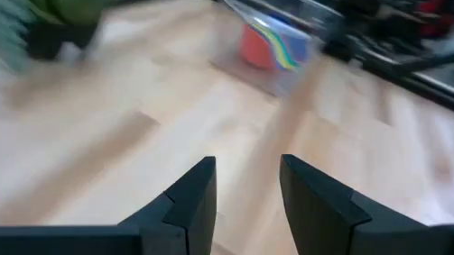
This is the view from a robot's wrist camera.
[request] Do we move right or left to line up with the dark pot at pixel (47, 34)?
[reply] left
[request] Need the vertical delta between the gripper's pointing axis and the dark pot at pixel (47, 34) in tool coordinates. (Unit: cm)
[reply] up: 3.5
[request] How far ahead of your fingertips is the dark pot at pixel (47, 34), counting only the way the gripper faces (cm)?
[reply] 20.3
